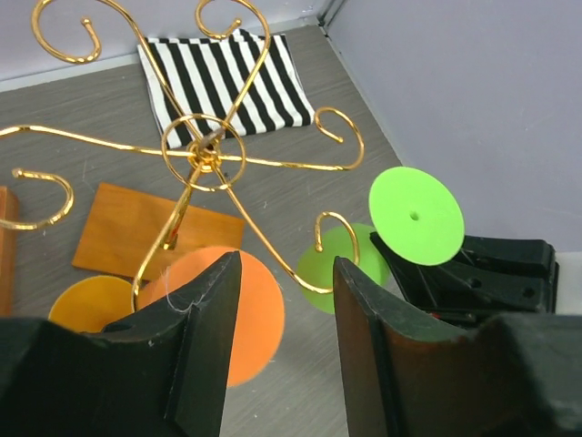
If you measured straight from the surface at (340, 85) to the rack @ (202, 150) with a ruler, what would you get? In cm, please. Roughly is fine.
Roughly 59 cm

How far is the rack @ (202, 150) from where the picture was taken? In cm, please. Roughly is fine.
Roughly 24 cm

Find the depth of the surface at (400, 198). In cm, please. Roughly is fine.
Roughly 25 cm

Need the farther of the surface at (251, 423) and the surface at (475, 109) from the camera.
The surface at (475, 109)

What distance is the surface at (340, 85) from the camera at? In cm, please. Roughly is fine.
Roughly 75 cm

How far off is the surface at (86, 174) from whoever took this picture? In cm, please. Roughly is fine.
Roughly 51 cm

Camera distance of the surface at (311, 160)? In cm, please. Roughly is fine.
Roughly 67 cm

